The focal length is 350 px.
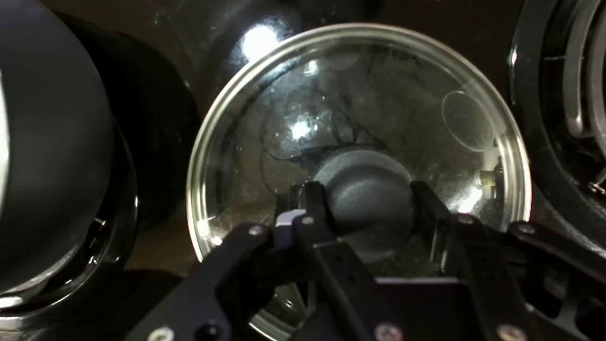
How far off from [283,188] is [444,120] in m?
0.101

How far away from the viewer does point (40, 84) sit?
0.143 meters

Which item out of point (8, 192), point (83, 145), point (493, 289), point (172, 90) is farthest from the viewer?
point (172, 90)

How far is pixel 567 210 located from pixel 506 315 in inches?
6.77

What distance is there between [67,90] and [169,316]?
0.426ft

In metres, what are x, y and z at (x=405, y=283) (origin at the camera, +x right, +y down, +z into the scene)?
(0.028, 0.031, 0.096)

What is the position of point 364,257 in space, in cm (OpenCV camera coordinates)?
(2.6, 3.8, 15.1)

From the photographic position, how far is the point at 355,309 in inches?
2.95

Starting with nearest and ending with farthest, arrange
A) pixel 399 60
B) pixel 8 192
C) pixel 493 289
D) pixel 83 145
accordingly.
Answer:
pixel 493 289 < pixel 8 192 < pixel 83 145 < pixel 399 60

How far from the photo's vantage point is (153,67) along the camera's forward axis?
21.7 centimetres

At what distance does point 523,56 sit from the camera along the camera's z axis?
7.75 inches

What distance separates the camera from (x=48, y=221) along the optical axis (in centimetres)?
15.2

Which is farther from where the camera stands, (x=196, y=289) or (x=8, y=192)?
(x=8, y=192)

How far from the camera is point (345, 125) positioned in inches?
7.97

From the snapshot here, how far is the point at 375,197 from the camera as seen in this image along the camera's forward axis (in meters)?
0.147

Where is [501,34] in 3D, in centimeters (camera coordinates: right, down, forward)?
(11.3, -7.9, 20.0)

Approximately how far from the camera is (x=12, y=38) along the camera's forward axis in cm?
13.8

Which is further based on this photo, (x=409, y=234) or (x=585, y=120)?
(x=585, y=120)

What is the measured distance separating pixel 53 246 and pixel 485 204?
22.6 centimetres

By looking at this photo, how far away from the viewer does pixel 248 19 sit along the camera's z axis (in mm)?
210

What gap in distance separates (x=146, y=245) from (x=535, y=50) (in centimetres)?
26.3

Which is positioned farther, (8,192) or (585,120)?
(585,120)

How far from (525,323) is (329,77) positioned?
0.156m
